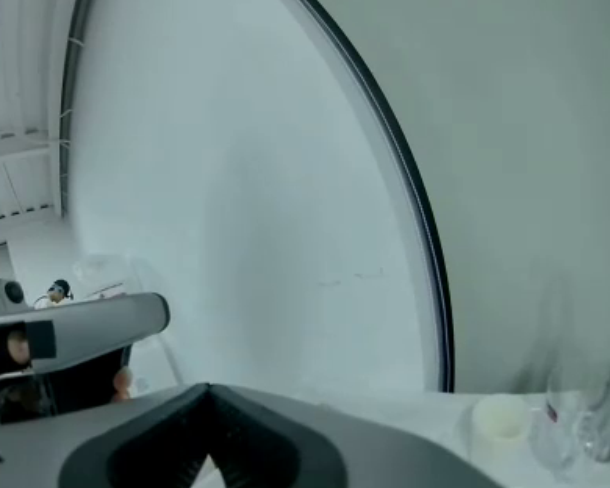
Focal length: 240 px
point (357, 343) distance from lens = 38cm
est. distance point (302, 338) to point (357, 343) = 11cm
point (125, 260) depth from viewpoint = 79cm
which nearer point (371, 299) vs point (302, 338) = Point (371, 299)
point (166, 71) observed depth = 45cm
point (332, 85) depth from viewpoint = 31cm
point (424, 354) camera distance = 33cm
